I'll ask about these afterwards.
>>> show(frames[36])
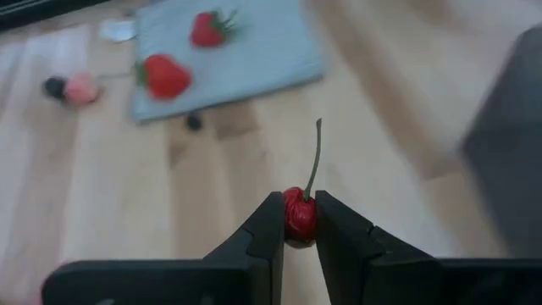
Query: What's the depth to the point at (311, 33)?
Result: 256 millimetres
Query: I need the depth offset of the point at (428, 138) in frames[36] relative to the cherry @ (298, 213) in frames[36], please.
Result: 107 millimetres
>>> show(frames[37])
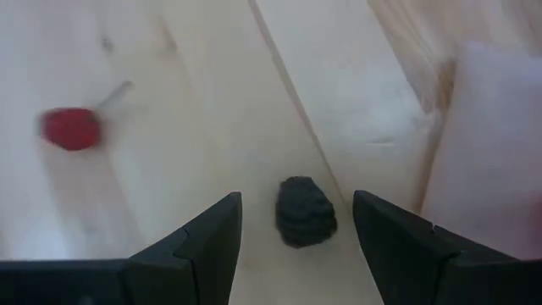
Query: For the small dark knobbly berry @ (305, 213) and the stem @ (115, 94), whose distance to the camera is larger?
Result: The stem
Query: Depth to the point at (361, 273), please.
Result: 111 millimetres
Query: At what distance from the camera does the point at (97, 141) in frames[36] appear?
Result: 251 millimetres
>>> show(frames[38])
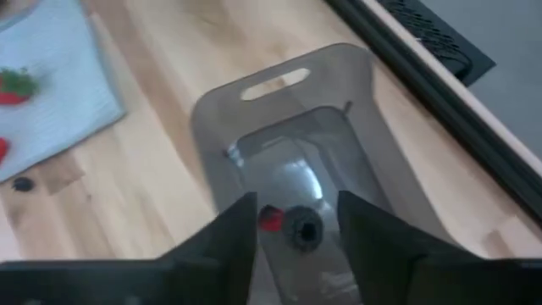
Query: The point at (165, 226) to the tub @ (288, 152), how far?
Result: 135 millimetres
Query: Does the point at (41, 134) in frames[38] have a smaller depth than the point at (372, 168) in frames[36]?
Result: No
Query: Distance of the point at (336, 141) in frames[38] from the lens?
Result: 267 millimetres
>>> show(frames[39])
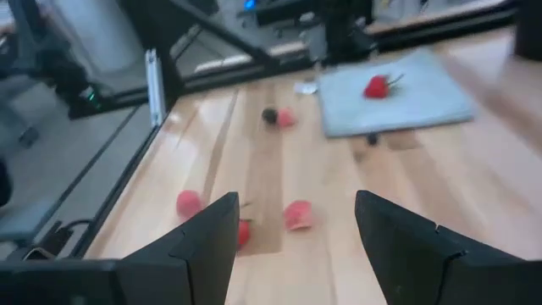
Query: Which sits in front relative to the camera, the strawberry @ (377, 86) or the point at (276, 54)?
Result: The strawberry @ (377, 86)
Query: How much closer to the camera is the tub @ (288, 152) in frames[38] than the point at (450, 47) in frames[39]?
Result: 216 millimetres
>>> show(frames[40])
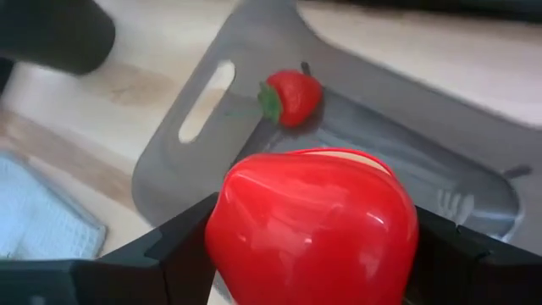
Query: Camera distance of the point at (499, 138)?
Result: 170 millimetres
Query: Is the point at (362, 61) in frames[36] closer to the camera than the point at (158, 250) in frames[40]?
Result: No
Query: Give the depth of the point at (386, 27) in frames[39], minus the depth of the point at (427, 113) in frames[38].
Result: 314 millimetres
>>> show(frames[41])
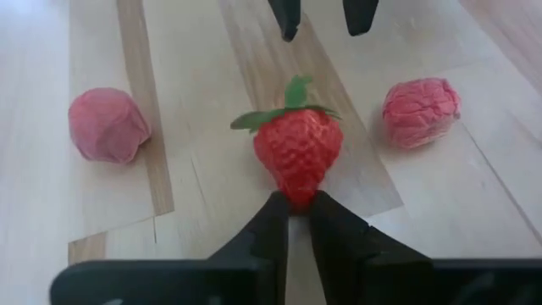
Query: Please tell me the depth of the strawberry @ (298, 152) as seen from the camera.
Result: 98 millimetres
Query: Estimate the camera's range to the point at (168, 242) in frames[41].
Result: 109 millimetres
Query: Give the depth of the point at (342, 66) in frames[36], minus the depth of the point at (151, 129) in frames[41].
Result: 131 millimetres
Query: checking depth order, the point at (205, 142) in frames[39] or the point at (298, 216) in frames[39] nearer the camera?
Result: The point at (298, 216) in frames[39]
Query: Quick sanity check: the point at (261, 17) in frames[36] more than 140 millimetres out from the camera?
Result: Yes
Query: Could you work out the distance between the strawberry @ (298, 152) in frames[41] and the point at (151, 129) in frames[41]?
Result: 69 millimetres
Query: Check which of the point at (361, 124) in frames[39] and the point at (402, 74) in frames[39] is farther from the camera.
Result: The point at (402, 74) in frames[39]
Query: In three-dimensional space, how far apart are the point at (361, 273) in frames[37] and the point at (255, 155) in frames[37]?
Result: 65 millimetres
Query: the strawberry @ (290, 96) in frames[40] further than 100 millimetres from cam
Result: Yes
